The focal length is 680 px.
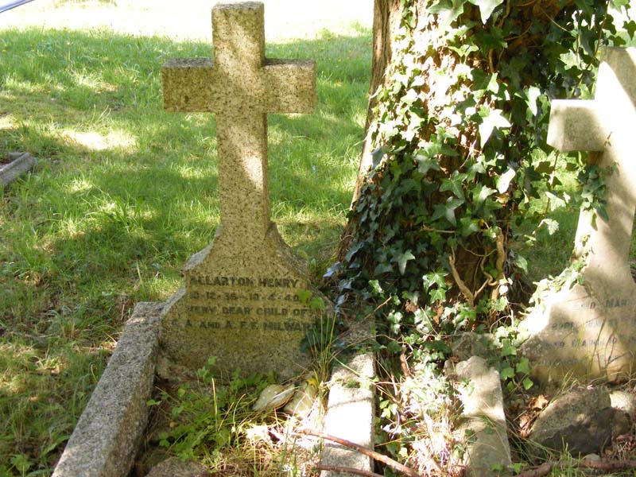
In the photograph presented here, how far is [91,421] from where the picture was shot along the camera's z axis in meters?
2.65

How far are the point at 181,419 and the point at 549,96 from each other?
2.21 meters

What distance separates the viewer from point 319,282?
3637mm

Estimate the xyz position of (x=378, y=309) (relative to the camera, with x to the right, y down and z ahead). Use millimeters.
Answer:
(294, 343, 3293)

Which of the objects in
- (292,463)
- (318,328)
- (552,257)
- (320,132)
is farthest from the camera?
(320,132)

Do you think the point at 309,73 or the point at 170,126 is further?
the point at 170,126

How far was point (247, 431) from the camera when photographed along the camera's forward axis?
9.31 ft

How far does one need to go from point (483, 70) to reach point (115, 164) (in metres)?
3.26

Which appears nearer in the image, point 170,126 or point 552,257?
point 552,257

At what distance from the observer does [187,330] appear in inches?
126

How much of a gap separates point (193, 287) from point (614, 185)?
1950 millimetres

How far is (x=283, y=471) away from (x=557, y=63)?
2.13 meters

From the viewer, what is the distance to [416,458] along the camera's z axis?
2.72 meters

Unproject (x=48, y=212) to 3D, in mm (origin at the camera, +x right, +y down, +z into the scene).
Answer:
(-1832, -176, 4645)

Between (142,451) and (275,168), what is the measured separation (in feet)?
9.43

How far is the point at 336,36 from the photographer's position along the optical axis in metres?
8.95

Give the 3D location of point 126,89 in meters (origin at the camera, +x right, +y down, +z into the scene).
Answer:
(-1.90, -1.47, 6.73)

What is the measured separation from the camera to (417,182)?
315 centimetres

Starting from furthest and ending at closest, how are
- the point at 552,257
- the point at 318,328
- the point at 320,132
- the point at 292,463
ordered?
the point at 320,132 → the point at 552,257 → the point at 318,328 → the point at 292,463

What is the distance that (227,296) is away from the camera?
3.16m

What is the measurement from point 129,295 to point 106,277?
0.85 ft

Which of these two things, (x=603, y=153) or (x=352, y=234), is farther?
(x=352, y=234)

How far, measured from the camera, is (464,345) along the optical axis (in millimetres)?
3143
